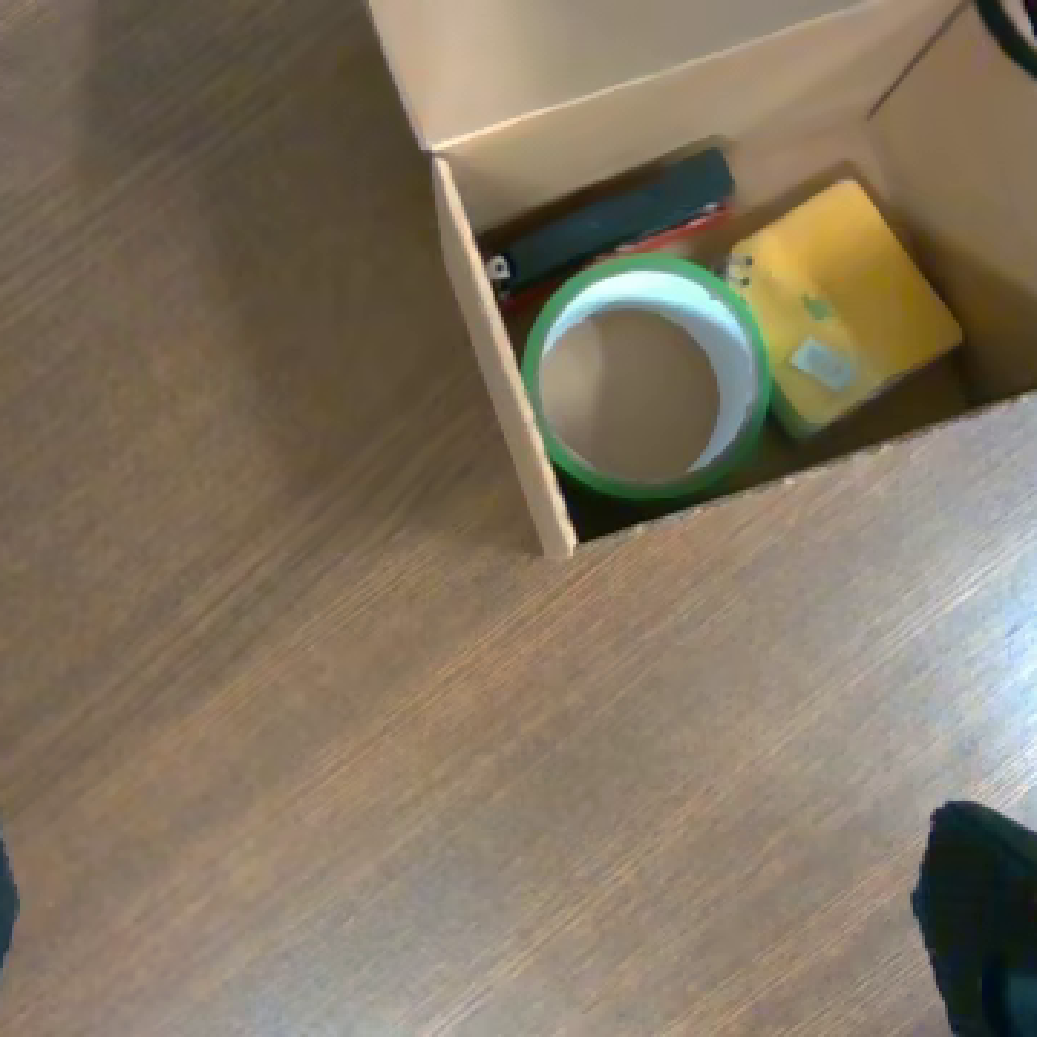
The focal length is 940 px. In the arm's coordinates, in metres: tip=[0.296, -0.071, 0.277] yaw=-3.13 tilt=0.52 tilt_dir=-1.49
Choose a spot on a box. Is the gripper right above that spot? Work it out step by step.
Box: pixel (554, 87)
Going straight down, the gripper lands at: (501, 648)
Gap right in the image: about 0.016 m
Gap up in the image: about 0.184 m
Image right, in the arm's axes = (cos(yaw), sin(yaw)) = (cos(-3.13), sin(-3.13)) = (-1.000, -0.012)
Image up, in the arm's axes = (-sin(yaw), cos(yaw)) = (0.012, -1.000)
Move = gap right * image right + gap up * image up = 0.016 * (-1.000, -0.012) + 0.184 * (0.012, -1.000) = (-0.014, -0.184) m
Goal = tip + move = (0.296, -0.071) + (-0.014, -0.184) = (0.282, -0.255) m
Length of the move = sqrt((-0.014)^2 + (-0.184)^2) = 0.185 m
Lined up (within 0.02 m)? 0.185 >= 0.02, so no
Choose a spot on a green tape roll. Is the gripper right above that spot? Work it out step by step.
Green tape roll: pixel (658, 286)
Going straight down, the gripper lands at: (501, 648)
Gap right in the image: about 0.058 m
Gap up in the image: about 0.138 m
Image right, in the arm's axes = (cos(yaw), sin(yaw)) = (cos(-3.13), sin(-3.13)) = (-1.000, -0.012)
Image up, in the arm's axes = (-sin(yaw), cos(yaw)) = (0.012, -1.000)
Move = gap right * image right + gap up * image up = 0.058 * (-1.000, -0.012) + 0.138 * (0.012, -1.000) = (-0.056, -0.139) m
Goal = tip + move = (0.296, -0.071) + (-0.056, -0.139) = (0.240, -0.210) m
Length of the move = sqrt((-0.056)^2 + (-0.139)^2) = 0.150 m
Lined up (within 0.02 m)? 0.150 >= 0.02, so no
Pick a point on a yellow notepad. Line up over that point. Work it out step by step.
Yellow notepad: pixel (856, 321)
Going straight down, the gripper lands at: (501, 648)
Gap right in the image: about 0.137 m
Gap up in the image: about 0.129 m
Image right, in the arm's axes = (cos(yaw), sin(yaw)) = (cos(-3.13), sin(-3.13)) = (-1.000, -0.012)
Image up, in the arm's axes = (-sin(yaw), cos(yaw)) = (0.012, -1.000)
Move = gap right * image right + gap up * image up = 0.137 * (-1.000, -0.012) + 0.129 * (0.012, -1.000) = (-0.135, -0.131) m
Goal = tip + move = (0.296, -0.071) + (-0.135, -0.131) = (0.161, -0.202) m
Length of the move = sqrt((-0.135)^2 + (-0.131)^2) = 0.188 m
Already lined up (within 0.02 m)? 0.188 >= 0.02, so no
